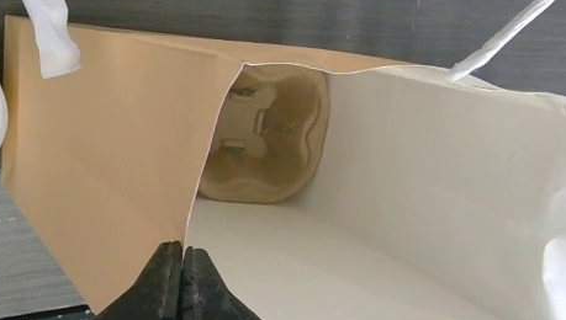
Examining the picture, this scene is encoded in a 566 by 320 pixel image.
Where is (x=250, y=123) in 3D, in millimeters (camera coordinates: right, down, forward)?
(-25, -26, 394)

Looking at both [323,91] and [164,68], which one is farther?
[323,91]

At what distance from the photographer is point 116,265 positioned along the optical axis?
0.582ft

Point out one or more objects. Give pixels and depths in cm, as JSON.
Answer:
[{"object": "paper bag", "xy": [93, 164], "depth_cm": 20.0}, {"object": "cardboard cup tray", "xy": [264, 132], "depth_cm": 39.7}]

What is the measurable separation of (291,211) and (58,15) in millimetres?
261

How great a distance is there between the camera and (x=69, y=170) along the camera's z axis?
0.220 meters

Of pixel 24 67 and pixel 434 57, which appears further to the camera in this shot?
pixel 434 57

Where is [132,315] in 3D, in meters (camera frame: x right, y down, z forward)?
(-0.025, 0.026, 0.086)

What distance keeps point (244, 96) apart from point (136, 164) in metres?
0.221

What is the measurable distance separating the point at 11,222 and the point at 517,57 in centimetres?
54.8

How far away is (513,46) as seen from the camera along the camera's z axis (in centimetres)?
62.8

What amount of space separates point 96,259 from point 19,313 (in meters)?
0.253

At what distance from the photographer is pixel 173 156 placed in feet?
0.506

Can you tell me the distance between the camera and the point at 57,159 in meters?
0.235

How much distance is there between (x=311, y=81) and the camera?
39.4 centimetres

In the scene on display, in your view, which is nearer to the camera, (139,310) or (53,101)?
(139,310)

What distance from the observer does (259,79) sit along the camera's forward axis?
15.19 inches

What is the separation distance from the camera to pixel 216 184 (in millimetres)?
380
